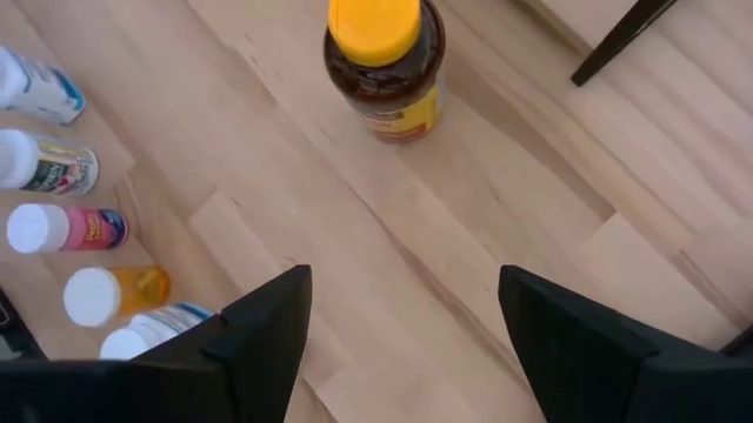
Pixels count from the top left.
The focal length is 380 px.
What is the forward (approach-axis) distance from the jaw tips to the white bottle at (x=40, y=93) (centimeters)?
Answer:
About 25.5 centimeters
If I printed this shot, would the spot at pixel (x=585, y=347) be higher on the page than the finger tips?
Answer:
No
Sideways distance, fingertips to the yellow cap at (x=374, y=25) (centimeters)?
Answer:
1.1 centimeters left
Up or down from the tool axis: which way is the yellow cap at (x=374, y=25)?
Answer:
Up
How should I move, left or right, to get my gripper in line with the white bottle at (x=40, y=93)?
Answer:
Left
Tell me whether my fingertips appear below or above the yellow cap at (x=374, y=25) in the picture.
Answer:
Below
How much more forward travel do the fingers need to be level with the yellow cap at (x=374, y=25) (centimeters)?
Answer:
About 11.4 centimeters
